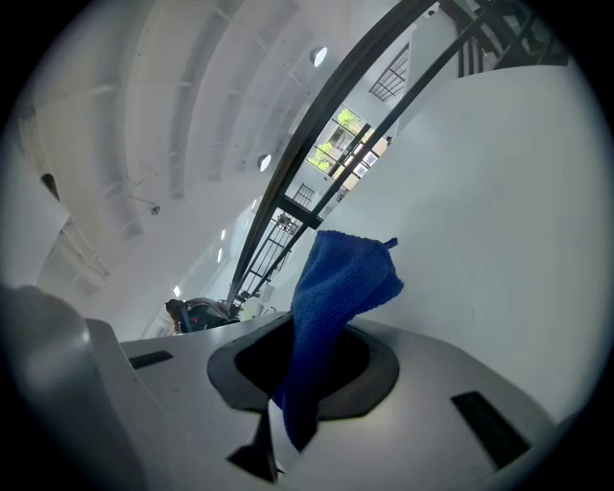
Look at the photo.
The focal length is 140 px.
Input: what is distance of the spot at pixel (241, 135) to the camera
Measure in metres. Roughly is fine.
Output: 3.9
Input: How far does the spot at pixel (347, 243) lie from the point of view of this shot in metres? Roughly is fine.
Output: 0.1
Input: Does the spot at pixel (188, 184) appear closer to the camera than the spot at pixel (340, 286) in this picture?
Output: No.
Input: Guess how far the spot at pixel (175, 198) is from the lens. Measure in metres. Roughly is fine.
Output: 2.9
